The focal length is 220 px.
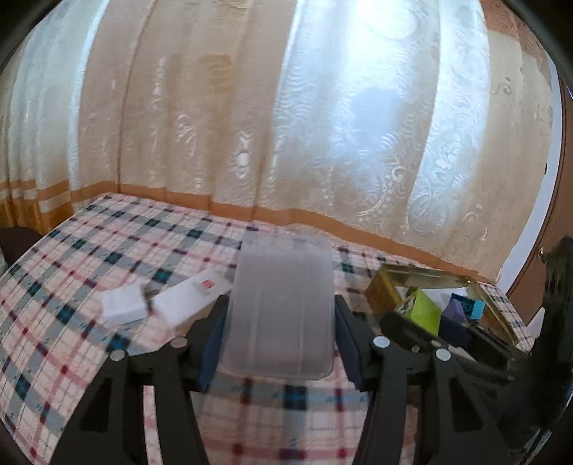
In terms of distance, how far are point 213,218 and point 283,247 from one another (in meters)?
0.297

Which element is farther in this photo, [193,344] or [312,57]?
[312,57]

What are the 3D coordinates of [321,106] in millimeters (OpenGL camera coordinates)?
(58, 207, -313)

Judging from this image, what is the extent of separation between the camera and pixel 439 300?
1.040ft

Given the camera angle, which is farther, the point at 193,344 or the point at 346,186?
the point at 346,186

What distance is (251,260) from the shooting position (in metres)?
0.115

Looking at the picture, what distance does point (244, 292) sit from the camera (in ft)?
0.342

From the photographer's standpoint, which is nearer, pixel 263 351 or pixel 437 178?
pixel 263 351

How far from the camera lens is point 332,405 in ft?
0.482

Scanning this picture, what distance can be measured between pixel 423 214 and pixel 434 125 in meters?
0.179

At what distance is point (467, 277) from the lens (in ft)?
1.137

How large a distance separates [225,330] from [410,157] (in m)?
0.374

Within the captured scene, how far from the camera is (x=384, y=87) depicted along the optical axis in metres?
0.286

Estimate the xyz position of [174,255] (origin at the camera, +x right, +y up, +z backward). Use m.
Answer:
(-0.152, -0.030, -0.270)

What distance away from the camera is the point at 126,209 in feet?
1.104

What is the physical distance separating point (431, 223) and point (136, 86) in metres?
0.641

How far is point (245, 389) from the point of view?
0.479 feet

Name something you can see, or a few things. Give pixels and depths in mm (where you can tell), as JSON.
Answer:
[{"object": "translucent white plastic box", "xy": [281, 308], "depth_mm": 100}, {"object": "small white box", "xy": [123, 304], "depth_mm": 157}, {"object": "tray", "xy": [383, 290], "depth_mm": 260}, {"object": "plaid table", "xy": [71, 250]}, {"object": "red label", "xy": [207, 284], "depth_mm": 210}]
